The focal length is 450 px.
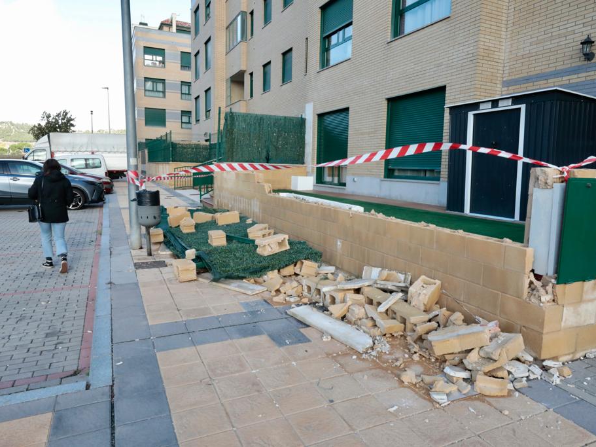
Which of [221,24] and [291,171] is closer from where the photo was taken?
[291,171]

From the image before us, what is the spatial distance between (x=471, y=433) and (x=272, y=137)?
47.9 ft

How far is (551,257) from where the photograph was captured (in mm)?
3918

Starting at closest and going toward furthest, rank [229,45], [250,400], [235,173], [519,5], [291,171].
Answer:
[250,400] < [519,5] < [235,173] < [291,171] < [229,45]

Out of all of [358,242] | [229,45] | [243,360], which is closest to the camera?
[243,360]

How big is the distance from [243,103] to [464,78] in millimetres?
17171

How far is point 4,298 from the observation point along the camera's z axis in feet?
20.4

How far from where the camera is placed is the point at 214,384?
3753 millimetres

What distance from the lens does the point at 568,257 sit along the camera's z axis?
391 centimetres

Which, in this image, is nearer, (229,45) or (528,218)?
(528,218)

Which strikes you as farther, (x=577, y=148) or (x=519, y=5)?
(x=519, y=5)

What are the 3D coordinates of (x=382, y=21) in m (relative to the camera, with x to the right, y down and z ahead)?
(2.26, -5.39, 11.96)

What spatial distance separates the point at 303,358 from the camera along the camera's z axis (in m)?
4.23

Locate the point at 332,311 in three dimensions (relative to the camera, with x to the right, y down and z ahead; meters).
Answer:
(0.41, 1.02, 5.22)

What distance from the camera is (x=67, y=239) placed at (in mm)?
10764

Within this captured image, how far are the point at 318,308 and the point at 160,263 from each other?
12.4 feet

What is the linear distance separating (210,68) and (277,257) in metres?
25.6

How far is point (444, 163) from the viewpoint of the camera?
9704mm

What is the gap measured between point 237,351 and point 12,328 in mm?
2716

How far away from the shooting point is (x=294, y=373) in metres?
3.93

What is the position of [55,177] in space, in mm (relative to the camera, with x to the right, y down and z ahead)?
(-4098, -786, 7753)

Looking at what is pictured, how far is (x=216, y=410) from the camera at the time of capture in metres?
3.37

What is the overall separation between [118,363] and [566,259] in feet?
13.6
